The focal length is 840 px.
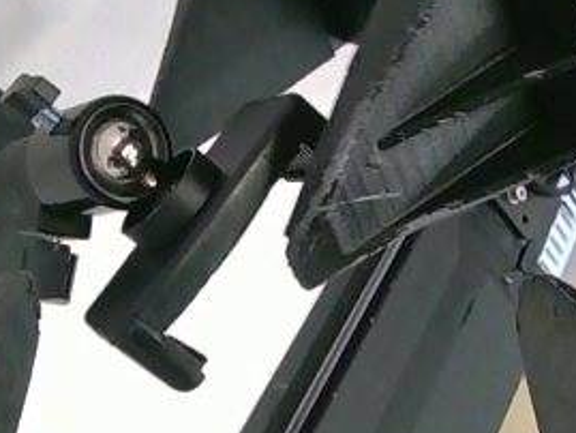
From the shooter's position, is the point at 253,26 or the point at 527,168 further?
the point at 253,26

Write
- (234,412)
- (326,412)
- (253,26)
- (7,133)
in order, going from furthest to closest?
1. (326,412)
2. (234,412)
3. (7,133)
4. (253,26)

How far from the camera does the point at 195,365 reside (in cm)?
19.6

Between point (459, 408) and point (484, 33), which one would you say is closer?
point (484, 33)

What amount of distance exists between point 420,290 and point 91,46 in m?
0.238

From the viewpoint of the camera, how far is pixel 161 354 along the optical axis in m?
0.188

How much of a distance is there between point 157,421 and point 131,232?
21.8cm

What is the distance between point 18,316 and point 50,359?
0.231 m

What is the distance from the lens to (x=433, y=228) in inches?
19.92

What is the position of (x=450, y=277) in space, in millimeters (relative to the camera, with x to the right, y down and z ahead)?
(99, 37, 512)

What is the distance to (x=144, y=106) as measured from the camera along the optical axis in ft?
0.644

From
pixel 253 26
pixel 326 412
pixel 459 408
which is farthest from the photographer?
pixel 459 408

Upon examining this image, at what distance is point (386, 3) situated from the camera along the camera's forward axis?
173mm

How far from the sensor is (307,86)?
45.2cm

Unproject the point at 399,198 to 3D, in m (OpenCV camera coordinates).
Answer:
(0.025, -0.004, 0.188)

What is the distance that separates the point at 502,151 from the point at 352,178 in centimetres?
4.2

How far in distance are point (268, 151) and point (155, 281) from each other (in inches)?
1.60

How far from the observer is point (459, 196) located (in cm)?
19.4

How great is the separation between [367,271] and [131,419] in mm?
163

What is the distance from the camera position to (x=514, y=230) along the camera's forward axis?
555 mm

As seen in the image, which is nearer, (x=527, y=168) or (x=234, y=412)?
(x=527, y=168)

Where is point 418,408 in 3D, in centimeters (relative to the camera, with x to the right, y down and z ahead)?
(7.6, 11.1, 48.9)

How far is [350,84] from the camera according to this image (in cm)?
17.6
